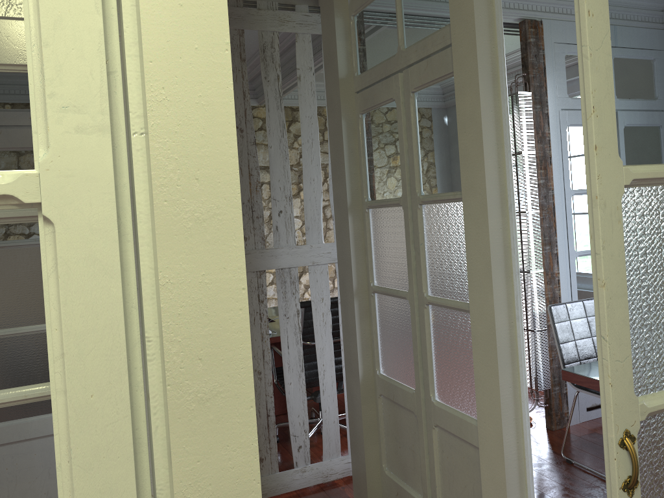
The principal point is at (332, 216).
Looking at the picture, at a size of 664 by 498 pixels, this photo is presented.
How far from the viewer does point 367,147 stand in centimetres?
290

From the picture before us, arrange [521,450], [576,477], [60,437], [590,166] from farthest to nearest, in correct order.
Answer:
[576,477] → [521,450] → [590,166] → [60,437]

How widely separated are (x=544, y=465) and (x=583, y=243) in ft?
5.04

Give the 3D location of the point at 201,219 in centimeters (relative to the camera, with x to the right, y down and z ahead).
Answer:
(-15, 0, 66)

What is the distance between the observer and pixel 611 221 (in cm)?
103

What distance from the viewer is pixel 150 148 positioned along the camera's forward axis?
640mm

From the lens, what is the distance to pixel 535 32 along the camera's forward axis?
3.89 meters

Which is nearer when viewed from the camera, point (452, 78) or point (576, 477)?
point (452, 78)

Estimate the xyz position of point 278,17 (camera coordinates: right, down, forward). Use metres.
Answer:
(-0.30, -1.13, 3.26)

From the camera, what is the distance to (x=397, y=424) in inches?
111

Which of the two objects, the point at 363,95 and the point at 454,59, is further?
the point at 363,95

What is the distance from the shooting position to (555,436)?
379 cm

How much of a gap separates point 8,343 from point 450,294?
2052mm

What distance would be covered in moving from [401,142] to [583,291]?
224 centimetres

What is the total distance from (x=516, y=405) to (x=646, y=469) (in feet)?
2.95

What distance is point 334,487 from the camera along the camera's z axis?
3.28 meters

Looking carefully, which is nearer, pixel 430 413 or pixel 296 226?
pixel 430 413

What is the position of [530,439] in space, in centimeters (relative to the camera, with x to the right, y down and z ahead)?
(68, 76, 197)

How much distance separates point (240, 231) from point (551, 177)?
3.62 m

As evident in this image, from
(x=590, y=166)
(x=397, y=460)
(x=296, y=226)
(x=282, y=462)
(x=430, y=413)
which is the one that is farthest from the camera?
(x=296, y=226)

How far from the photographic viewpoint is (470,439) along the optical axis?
2.24 metres

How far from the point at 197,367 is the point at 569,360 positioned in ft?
10.7

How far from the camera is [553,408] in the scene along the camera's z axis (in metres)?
3.87
